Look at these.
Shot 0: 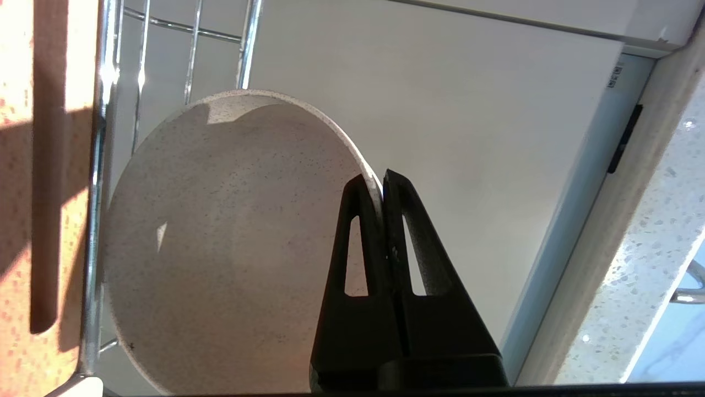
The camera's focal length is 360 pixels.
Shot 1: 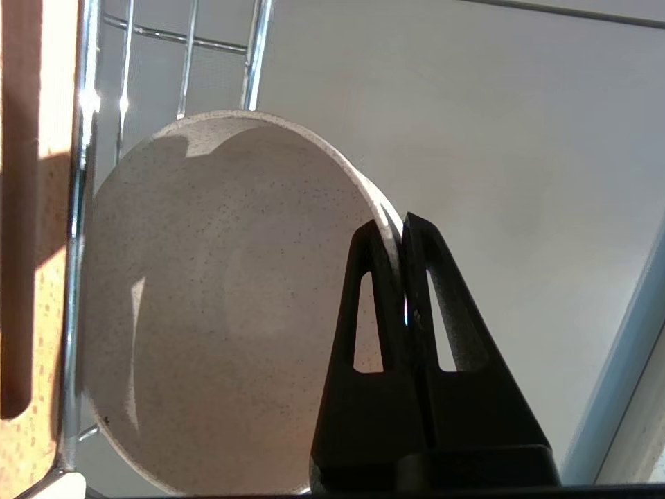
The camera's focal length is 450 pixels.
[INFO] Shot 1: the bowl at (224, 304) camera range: 180 millimetres.
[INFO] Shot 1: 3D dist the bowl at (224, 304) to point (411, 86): 168 millimetres.
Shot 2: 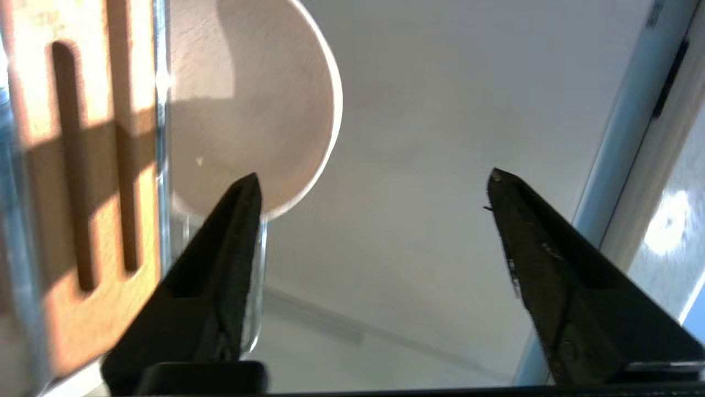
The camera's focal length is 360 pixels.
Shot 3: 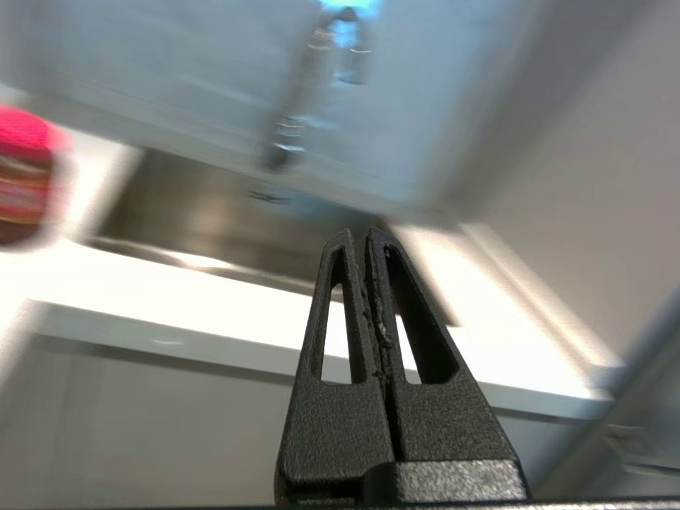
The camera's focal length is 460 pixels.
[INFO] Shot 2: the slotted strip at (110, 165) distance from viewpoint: 129 millimetres.
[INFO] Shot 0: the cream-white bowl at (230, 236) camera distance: 176 millimetres.
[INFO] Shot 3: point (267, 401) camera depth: 498 millimetres.
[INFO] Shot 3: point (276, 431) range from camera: 526 millimetres.
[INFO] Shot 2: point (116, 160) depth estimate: 131 millimetres.
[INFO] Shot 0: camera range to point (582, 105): 237 millimetres.
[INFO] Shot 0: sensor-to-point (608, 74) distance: 231 millimetres.
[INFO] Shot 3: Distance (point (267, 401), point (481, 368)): 248 millimetres.
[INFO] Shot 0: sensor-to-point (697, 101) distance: 206 millimetres.
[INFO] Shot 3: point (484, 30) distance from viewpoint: 822 millimetres.
